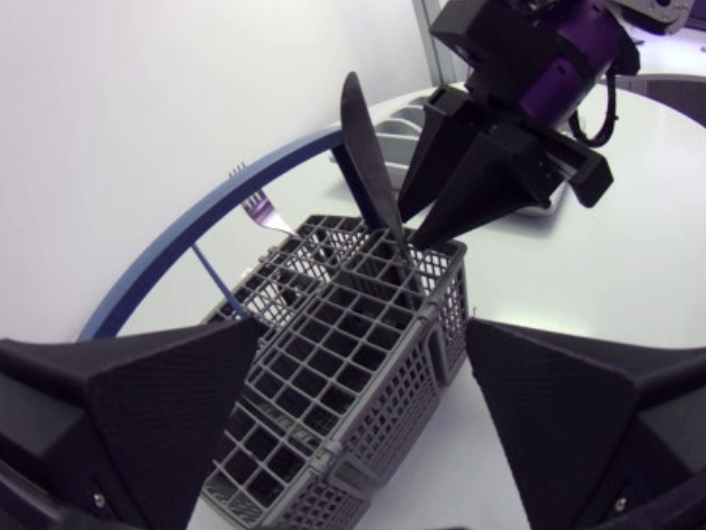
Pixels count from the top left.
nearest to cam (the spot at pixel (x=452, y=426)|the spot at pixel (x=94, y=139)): The spot at pixel (x=452, y=426)
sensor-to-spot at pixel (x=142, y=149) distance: 55.8 centimetres
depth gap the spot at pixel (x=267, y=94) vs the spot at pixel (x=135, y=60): 25.4 centimetres
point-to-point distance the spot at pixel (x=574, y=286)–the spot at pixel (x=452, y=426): 18.3 centimetres
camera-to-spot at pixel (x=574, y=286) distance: 30.4 centimetres
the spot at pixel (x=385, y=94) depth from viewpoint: 105.6 centimetres
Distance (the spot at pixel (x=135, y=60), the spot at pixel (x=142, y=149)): 17.6 centimetres
